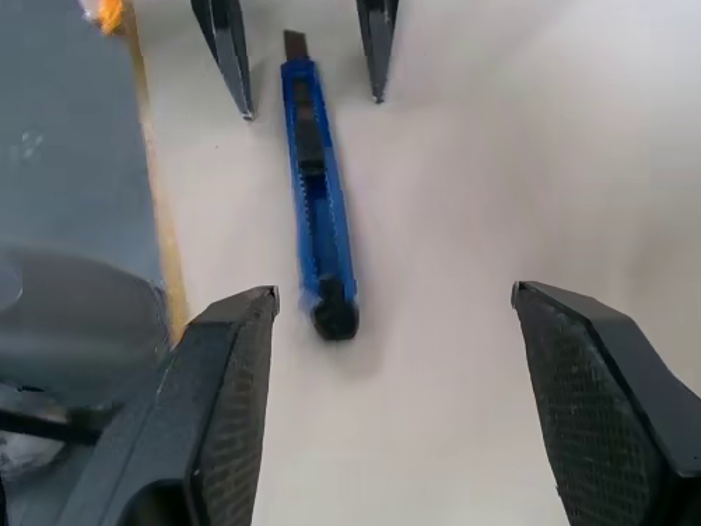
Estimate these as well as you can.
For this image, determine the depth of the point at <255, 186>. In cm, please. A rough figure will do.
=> The z-distance from the camera to the point at <255, 186> is 20 cm.
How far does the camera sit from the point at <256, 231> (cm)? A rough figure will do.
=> The point at <256, 231> is at a depth of 19 cm.
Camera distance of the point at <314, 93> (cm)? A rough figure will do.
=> In camera coordinates, the point at <314, 93> has a depth of 21 cm.
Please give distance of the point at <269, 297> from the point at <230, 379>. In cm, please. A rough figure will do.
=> The distance from the point at <269, 297> to the point at <230, 379> is 3 cm.
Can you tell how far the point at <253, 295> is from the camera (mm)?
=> The point at <253, 295> appears at a camera distance of 91 mm.
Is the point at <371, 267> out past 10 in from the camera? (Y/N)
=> N
